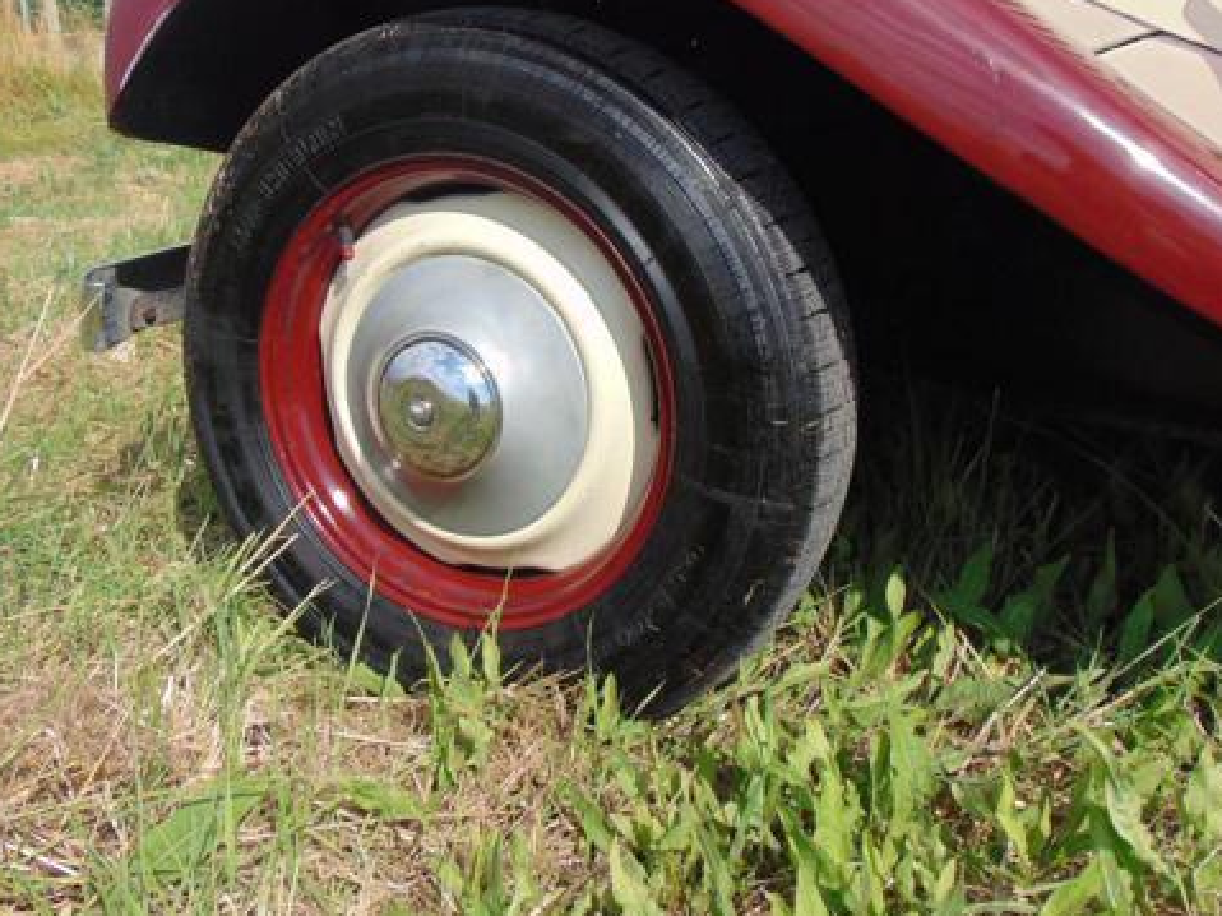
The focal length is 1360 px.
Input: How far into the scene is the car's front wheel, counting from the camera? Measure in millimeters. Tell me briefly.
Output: 1197 millimetres.
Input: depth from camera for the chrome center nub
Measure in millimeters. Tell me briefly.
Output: 1200 millimetres.
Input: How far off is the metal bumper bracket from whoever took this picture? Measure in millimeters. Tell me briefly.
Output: Around 1438 millimetres.
